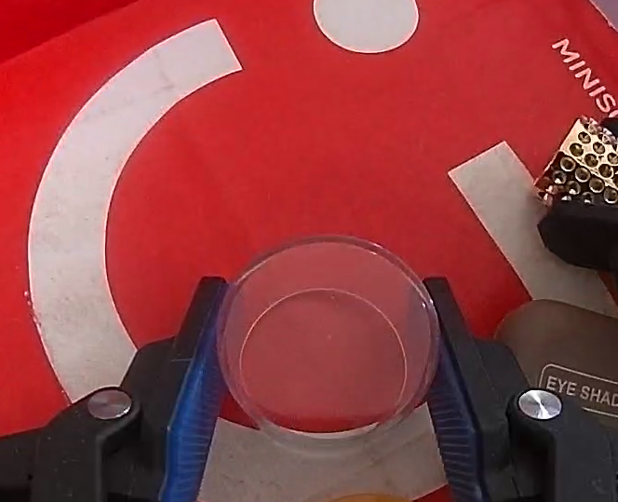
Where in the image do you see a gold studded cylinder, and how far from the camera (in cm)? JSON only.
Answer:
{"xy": [605, 168], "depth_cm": 12.3}

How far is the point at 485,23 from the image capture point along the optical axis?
0.161 m

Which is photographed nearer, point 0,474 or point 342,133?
point 0,474

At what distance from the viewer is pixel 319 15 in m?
0.157

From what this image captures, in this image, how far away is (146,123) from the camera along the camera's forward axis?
0.468 ft

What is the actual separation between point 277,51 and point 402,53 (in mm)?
36

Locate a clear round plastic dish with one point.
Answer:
[330,346]

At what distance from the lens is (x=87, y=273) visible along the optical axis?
130 mm

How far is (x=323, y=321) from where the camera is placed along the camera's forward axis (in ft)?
0.423

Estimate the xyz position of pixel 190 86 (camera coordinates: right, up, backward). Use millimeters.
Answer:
(-32, 43, -147)

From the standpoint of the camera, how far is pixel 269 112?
0.147 m

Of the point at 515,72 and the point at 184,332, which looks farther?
the point at 515,72

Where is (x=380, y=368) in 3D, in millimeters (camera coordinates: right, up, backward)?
(16, -27, -127)

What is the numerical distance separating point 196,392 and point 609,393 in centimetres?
8.5

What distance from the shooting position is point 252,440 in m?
0.121

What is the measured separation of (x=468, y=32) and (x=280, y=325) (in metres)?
0.103

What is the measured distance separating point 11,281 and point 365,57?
112mm

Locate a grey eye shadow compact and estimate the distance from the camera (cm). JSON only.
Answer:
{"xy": [591, 384], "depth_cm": 11.1}

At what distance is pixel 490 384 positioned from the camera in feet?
0.286
